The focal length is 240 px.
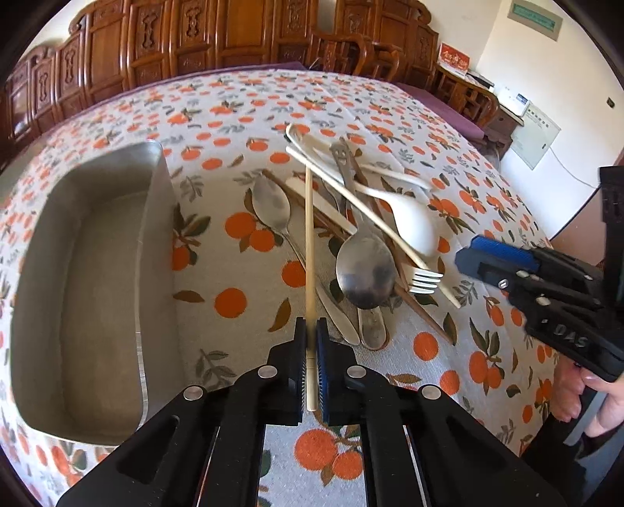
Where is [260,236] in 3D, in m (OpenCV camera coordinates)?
(-0.039, -0.021, 0.177)

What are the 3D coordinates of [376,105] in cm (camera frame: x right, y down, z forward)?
(12.9, -31.9, 38.7)

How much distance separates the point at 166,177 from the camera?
15.3 centimetres

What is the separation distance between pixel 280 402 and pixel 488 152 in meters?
1.881

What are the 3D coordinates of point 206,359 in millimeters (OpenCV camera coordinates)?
(-62, 56, 126)

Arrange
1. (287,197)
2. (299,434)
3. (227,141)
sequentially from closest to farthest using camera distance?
(299,434) < (287,197) < (227,141)

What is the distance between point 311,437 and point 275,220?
0.155 metres

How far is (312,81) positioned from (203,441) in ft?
1.930

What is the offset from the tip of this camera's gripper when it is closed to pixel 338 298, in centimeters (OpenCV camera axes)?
(1.8, -1.3, 3.0)

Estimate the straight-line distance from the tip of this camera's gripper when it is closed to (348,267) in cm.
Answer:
4.6

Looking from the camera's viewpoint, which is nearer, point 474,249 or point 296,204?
point 474,249

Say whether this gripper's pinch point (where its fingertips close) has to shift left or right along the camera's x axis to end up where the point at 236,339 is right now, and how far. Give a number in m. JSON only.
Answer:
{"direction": "left", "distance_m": 0.045}

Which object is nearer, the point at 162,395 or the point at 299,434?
the point at 162,395

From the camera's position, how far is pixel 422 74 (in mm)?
1015

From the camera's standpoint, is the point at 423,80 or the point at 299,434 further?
the point at 423,80

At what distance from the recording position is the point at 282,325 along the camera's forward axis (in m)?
0.145

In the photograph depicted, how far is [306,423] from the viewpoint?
0.115 metres

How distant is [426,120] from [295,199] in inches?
16.49

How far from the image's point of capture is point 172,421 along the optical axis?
0.051m

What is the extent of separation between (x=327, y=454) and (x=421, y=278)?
13.7 cm

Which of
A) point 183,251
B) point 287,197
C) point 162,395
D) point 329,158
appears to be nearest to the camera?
point 162,395

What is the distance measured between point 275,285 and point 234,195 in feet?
0.305

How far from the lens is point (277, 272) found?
16.4cm

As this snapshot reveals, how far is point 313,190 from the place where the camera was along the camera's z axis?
0.194m

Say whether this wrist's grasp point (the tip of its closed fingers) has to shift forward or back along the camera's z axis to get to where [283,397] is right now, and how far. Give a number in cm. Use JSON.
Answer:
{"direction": "back", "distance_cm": 6.1}

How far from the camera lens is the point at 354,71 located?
0.619 metres

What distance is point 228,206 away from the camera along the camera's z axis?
18.8 centimetres
